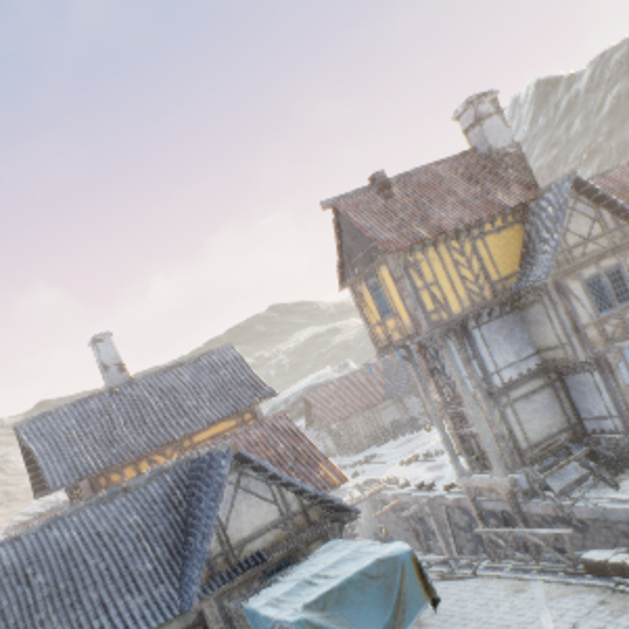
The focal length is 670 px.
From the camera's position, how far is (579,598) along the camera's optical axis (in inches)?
606

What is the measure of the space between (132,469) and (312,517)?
10700 mm

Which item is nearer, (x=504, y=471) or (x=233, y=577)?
(x=233, y=577)

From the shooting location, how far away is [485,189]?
2633 centimetres

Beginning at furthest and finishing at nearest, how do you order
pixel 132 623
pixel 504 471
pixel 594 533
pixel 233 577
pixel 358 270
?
pixel 358 270 > pixel 504 471 > pixel 594 533 > pixel 233 577 > pixel 132 623

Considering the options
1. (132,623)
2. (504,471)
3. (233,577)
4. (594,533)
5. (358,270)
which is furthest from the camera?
(358,270)

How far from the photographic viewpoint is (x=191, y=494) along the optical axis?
1698cm

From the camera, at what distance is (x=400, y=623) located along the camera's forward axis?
13140mm

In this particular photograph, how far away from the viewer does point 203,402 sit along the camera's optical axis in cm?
2786

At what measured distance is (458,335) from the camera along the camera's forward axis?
24.9 metres

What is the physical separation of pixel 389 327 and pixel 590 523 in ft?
31.2

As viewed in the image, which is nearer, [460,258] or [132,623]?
[132,623]

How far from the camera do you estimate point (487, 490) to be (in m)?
25.8

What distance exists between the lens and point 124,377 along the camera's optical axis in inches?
1111

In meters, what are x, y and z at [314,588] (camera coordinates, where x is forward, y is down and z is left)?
(13.78, 5.83, 0.02)

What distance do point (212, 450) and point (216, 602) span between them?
12.1 ft

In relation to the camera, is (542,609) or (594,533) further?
(594,533)

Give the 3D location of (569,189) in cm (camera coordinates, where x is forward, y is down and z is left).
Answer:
(2371, -412, -852)

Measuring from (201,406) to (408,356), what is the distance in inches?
345

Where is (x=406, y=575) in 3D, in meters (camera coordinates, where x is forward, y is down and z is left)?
(13.49, 5.39, -1.85)

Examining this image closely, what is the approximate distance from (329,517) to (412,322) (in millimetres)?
8897

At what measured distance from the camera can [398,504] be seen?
104ft

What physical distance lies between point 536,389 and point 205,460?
1377cm
